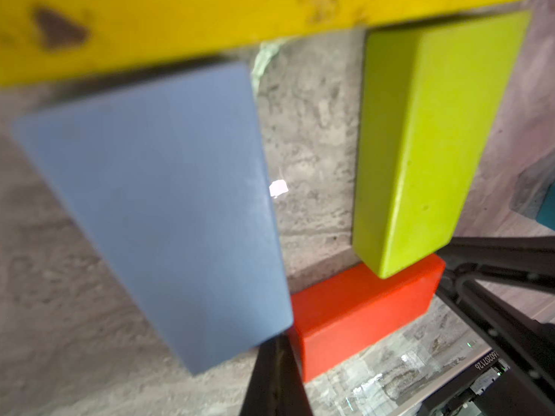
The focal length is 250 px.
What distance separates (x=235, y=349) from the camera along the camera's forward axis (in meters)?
0.06

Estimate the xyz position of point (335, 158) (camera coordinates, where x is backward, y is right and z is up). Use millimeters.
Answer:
(-67, 15, 12)

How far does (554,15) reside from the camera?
0.08 meters

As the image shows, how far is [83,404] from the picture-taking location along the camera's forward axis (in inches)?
2.81

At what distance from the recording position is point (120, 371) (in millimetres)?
71

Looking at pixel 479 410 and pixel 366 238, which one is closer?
pixel 366 238

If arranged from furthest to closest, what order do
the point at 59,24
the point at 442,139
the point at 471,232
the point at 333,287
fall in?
the point at 471,232
the point at 333,287
the point at 442,139
the point at 59,24

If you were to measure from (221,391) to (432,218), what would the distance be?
9.6 cm

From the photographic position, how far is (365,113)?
6.1 cm

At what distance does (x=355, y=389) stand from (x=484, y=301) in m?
0.10

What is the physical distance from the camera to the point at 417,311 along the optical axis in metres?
0.10

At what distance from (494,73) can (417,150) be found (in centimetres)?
2.2

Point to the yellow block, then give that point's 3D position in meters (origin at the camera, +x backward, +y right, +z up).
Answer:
(190, 21), at (-0.029, -0.010, 0.020)

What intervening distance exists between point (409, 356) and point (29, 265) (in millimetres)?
213

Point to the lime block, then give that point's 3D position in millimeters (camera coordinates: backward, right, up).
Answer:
(433,139), at (-56, 35, 14)

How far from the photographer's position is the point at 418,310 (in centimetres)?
10.3

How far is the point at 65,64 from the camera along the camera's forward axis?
26mm

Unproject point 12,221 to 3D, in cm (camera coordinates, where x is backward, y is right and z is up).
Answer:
(-4.4, -4.6, -0.2)

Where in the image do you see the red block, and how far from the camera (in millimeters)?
[358, 314], 83 millimeters

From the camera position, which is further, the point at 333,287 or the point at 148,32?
the point at 333,287

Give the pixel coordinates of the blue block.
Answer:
[160, 209]
